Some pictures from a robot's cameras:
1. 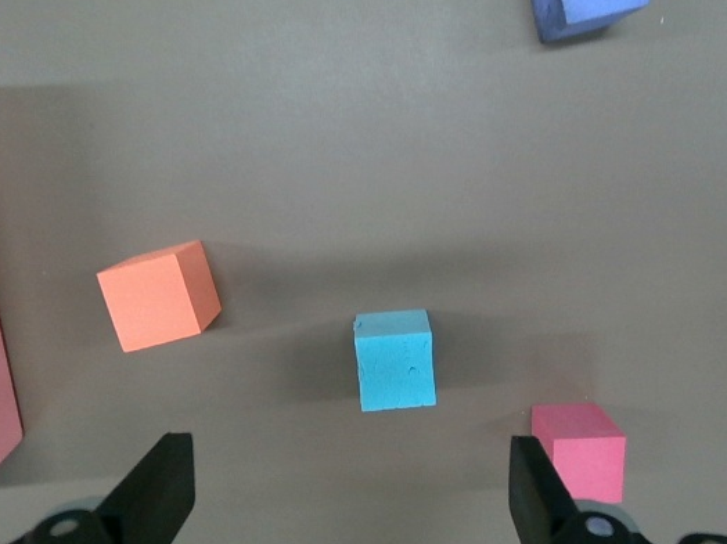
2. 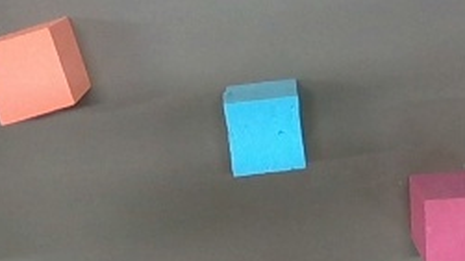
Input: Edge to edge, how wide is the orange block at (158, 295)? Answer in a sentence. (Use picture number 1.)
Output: I'd put it at 7.9 cm.
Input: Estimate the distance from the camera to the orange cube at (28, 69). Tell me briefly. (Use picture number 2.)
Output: 53.8 cm.
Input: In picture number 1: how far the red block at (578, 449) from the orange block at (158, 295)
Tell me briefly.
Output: About 34.2 cm apart.
